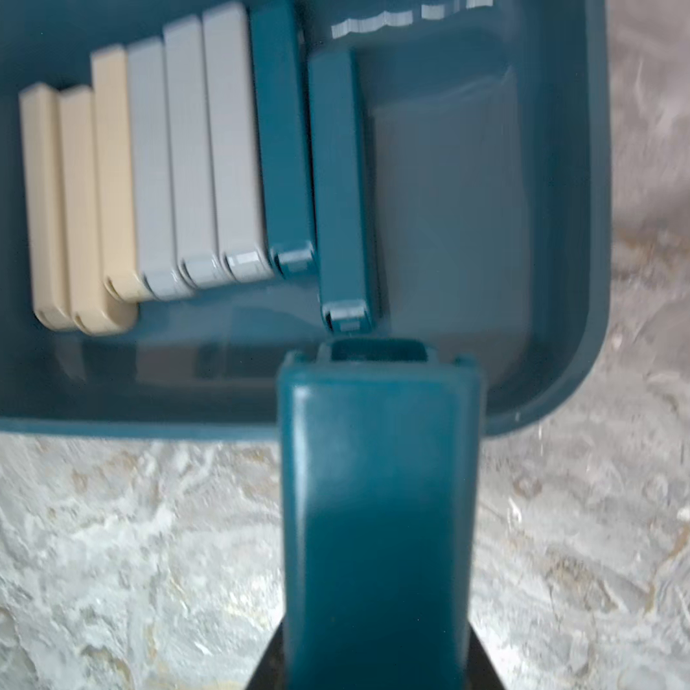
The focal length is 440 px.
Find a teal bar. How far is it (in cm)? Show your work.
Location: (348, 273)
Edges: (314, 193), (364, 190)
Size in pixels = sqrt((364 - 314)^2 + (193 - 190)^2) = 50 px
Actual size ≈ 2.7 cm
Depth = focal length * actual size / size in pixels = 440 * 2.7 / 50 = 23.8 cm
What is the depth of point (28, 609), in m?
0.318
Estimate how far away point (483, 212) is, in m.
0.243
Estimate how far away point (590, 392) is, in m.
0.229
